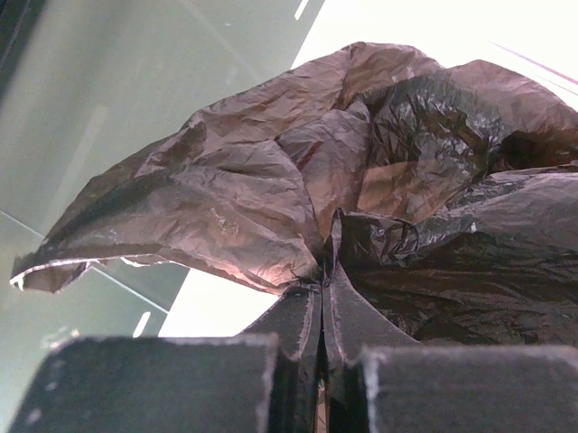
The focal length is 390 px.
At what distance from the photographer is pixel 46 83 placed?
125.5 cm

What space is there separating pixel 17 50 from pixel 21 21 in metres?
0.084

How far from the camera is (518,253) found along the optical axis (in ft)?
0.553

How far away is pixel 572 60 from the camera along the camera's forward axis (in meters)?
0.712

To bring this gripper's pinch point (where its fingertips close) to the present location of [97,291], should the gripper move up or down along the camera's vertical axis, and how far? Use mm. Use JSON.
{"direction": "down", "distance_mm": 227}

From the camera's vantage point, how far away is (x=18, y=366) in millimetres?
1405

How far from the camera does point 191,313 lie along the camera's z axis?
0.925 meters

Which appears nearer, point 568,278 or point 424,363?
point 424,363

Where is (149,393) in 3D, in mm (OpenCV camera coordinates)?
(-11, 14, 32)

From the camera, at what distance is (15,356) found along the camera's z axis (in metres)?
1.398

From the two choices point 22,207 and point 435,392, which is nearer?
point 435,392

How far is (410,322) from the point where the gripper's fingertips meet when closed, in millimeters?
55

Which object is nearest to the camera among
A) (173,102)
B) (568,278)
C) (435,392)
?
(435,392)

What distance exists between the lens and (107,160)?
1.261 m

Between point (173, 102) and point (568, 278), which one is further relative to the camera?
point (173, 102)

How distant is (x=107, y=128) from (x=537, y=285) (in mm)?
1304

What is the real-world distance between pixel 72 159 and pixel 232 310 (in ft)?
2.544

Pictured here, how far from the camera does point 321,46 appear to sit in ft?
2.968

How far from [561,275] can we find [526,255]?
0.73 inches

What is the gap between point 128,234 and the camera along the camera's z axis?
152mm

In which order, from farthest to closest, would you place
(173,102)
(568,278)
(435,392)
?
(173,102), (568,278), (435,392)

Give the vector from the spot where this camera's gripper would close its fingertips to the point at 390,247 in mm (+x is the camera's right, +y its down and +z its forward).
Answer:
(31, -3, 18)

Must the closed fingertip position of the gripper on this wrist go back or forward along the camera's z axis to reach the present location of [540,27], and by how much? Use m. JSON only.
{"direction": "forward", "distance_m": 0.556}

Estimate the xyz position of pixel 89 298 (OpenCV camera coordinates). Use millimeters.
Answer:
(-642, 265, 1324)

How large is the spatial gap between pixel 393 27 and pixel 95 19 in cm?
89.2

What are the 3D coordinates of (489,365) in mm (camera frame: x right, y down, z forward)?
(16, 12, 30)

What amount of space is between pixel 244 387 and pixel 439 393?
1.5 cm
